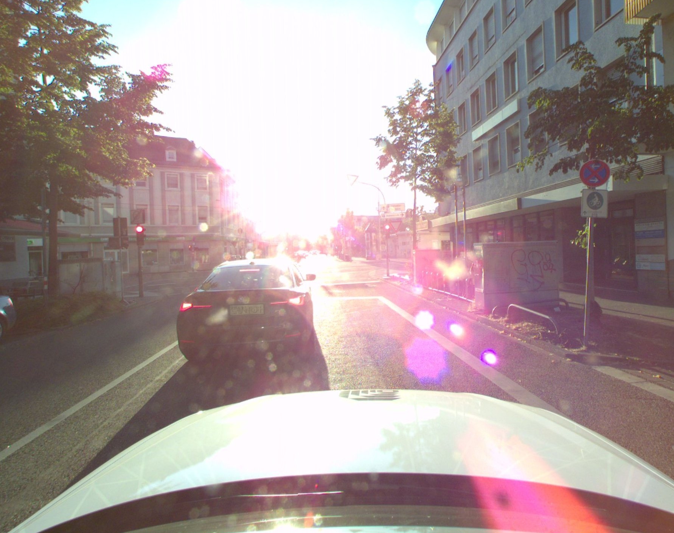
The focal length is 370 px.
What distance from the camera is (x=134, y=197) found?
38.7 m

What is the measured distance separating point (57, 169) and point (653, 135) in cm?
1381

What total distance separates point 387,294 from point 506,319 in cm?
613

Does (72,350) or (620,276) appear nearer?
(72,350)

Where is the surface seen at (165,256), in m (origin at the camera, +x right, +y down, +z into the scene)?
(-17.85, -1.05, 40.03)

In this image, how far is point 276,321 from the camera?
15.8 feet

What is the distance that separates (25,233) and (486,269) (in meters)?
13.8

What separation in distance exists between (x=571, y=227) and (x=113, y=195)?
16616 mm

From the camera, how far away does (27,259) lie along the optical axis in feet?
49.0

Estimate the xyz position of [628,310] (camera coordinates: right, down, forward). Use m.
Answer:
(6.46, 0.95, 7.69)

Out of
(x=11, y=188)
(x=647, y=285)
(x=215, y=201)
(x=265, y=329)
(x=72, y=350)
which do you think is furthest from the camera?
(x=215, y=201)

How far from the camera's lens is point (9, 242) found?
1405 cm

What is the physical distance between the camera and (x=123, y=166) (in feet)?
35.7

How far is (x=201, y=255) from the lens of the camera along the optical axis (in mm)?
41723

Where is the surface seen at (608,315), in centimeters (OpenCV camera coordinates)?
(553, 99, 710)

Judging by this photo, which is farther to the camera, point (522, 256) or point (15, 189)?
point (15, 189)

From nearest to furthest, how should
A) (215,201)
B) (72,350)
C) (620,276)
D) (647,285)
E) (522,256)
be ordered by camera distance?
1. (72,350)
2. (522,256)
3. (647,285)
4. (620,276)
5. (215,201)

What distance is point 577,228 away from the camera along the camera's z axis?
1269 centimetres

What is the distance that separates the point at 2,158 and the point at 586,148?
13.6 meters

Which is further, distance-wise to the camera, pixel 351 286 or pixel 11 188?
pixel 351 286

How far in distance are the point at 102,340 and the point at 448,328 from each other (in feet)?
22.4

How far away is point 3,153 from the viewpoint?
32.1 ft

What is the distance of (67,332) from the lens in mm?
9053
